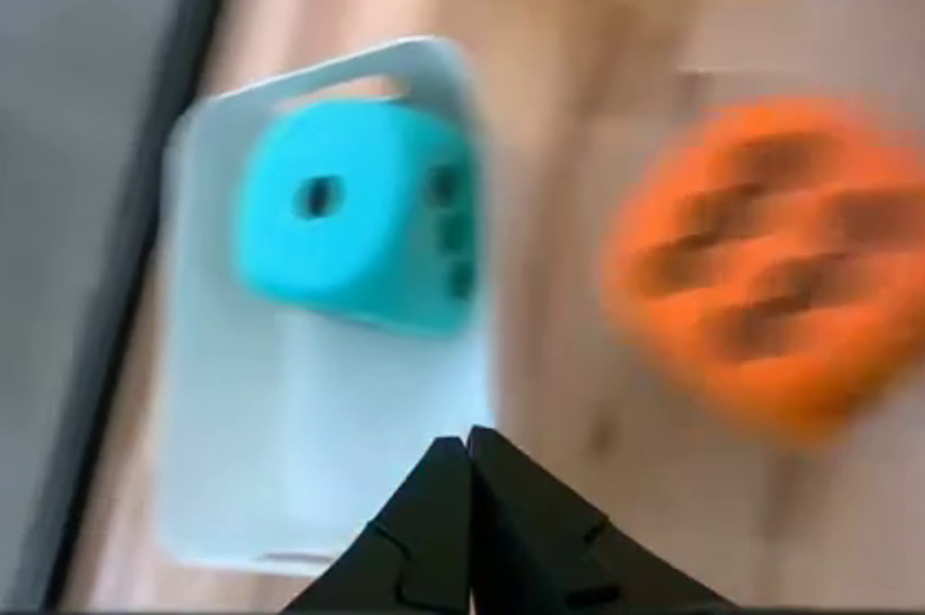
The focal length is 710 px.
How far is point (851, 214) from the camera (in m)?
0.184
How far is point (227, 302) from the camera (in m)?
0.333
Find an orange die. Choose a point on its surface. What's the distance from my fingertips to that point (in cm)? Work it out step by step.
Where the fingertips would meet: pixel (461, 463), depth ≈ 11.0 cm
Orange die: pixel (807, 253), depth ≈ 18.8 cm
Forward = object depth - fingertip depth = 18.8 - 11.0 = 7.8 cm
Right of the fingertips ≈ 9.9 cm
Down from the fingertips ≈ -4.2 cm
Total distance = √(forward² + right² + down²) = √(7.8² + 9.9² + (-4.2)²) = 13.3 cm
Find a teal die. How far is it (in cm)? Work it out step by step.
Pixel: (357, 203)
Edges: (339, 316), (392, 103)
Apparent size = √((392 - 339)² + (316 - 103)²) = 219 px
Physical size ≈ 8.0 cm
Distance = focal length × physical size / apparent size = 710 × 8.0 / 219 = 25.9 cm
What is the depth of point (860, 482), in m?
0.243
